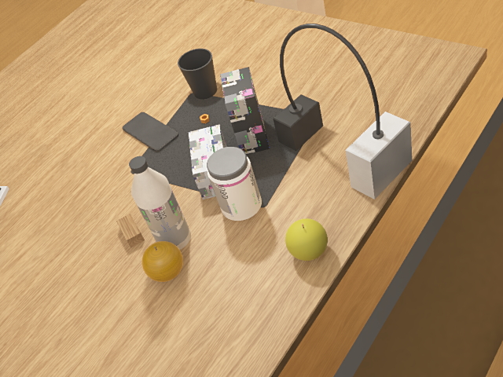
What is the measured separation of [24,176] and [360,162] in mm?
783

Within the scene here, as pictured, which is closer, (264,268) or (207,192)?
(264,268)

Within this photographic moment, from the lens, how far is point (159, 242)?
1.19 m

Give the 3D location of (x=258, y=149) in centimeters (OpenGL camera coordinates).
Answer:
(1.4, 8.2, -137.9)

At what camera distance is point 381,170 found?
1.20 metres

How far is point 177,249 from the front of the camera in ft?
3.90

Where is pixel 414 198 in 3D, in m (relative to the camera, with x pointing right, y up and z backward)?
(0.551, -0.033, -2.199)

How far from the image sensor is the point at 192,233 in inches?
50.09

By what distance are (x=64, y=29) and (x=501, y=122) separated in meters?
1.34

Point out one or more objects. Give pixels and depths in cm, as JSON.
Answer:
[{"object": "cup", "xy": [201, 76], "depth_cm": 148.3}, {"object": "block", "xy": [130, 230], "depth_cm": 127.8}]

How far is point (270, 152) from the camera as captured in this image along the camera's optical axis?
1375 millimetres

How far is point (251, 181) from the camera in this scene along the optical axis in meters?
1.21

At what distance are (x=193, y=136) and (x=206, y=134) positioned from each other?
0.03m

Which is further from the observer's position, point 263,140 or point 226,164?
point 263,140

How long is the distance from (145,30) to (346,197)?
85.6cm

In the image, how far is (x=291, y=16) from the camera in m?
1.69

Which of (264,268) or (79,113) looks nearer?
(264,268)

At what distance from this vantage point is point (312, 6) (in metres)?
2.63
